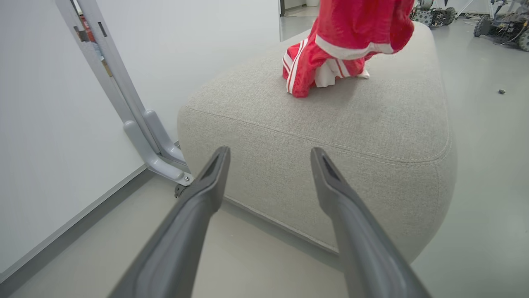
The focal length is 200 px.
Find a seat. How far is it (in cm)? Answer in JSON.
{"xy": [331, 123], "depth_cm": 31.2}
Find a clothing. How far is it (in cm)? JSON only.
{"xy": [331, 53], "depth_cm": 27.4}
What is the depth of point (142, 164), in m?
0.683
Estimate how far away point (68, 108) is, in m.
0.478
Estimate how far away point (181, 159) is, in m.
0.705
